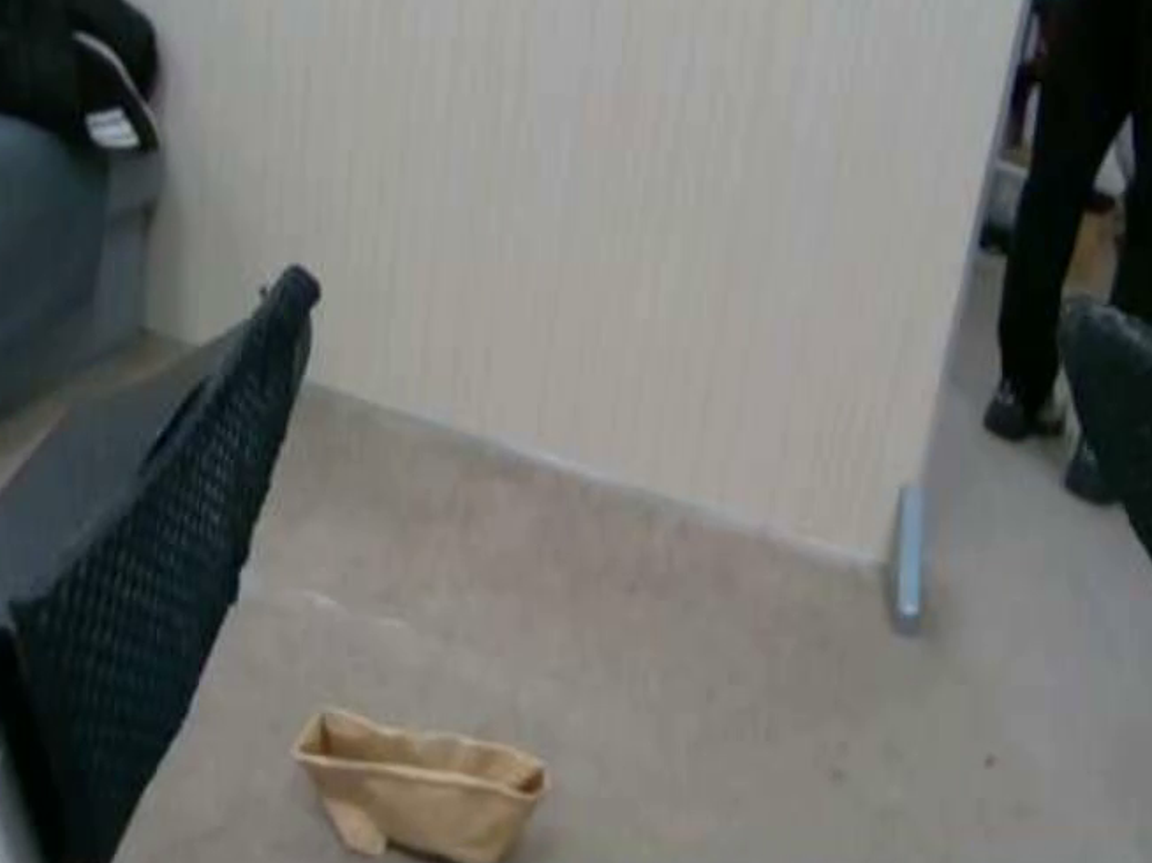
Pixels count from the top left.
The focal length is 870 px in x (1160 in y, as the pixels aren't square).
1. Estimate how far from the lens the brown paper bag is.
(a) 0.698 meters
(b) 1.134 meters
a
2. how long the brown paper bag is?
(a) 0.305 meters
(b) 0.109 meters
(c) 0.065 meters
(d) 0.182 meters
d
